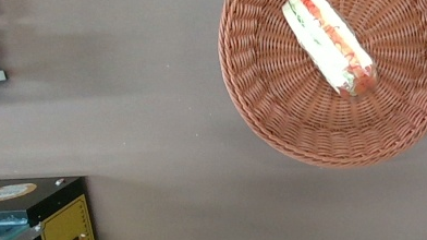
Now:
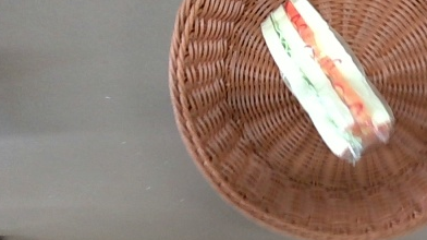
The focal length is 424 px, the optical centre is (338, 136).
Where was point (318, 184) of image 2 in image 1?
[324, 127]
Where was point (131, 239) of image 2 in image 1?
[183, 175]
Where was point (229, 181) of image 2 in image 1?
[260, 121]
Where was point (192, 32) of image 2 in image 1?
[234, 12]
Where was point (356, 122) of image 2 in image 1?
[350, 65]
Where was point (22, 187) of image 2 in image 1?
[102, 136]
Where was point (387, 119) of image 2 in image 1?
[370, 63]
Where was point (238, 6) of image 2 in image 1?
out of view
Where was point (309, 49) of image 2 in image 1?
[317, 21]
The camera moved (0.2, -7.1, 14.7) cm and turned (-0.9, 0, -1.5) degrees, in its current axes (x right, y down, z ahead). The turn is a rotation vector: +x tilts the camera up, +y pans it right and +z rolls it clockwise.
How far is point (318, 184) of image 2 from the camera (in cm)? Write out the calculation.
In image 1: (324, 127)
Lens distortion: small
With the camera's turn undone = (324, 127) rotated by (0.9, 0, 1.5) degrees = (324, 120)
Parallax in y = 120 − 184 = -64 px
Pixels from centre = 120 − 136 = -16 px
Depth = (focal length × move down − pixels from centre × move ahead) ÷ parallax = (424 × (-7.1) − (-16) × 14.7) ÷ (-64) = (-3010.4 − (-235.2)) ÷ (-64) = -2775.2 ÷ (-64) = 43.4 cm
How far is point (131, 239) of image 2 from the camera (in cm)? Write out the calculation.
In image 1: (183, 175)
Lens distortion: small
With the camera's turn undone = (183, 175) rotated by (0.9, 0, 1.5) degrees = (182, 164)
Parallax in y = 164 − 239 = -75 px
Pixels from centre = 164 − 136 = 28 px
Depth = (focal length × move down − pixels from centre × move ahead) ÷ parallax = (424 × (-7.1) − 28 × 14.7) ÷ (-75) = (-3010.4 − 411.6) ÷ (-75) = -3422 ÷ (-75) = 45.6 cm
